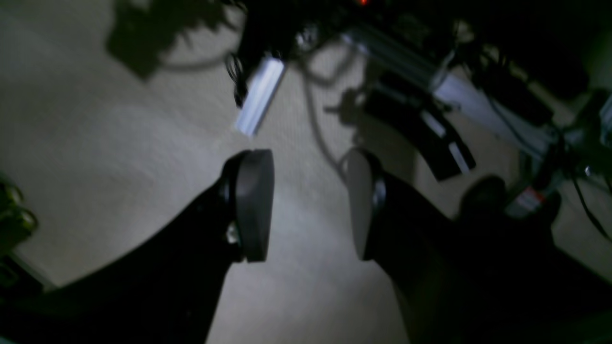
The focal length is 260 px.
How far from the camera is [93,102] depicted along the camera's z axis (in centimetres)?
25.9

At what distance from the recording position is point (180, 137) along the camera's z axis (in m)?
0.267

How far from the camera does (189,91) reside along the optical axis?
0.818ft

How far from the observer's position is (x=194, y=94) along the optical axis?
0.822 feet

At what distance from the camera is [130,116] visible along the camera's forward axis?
26.2 cm
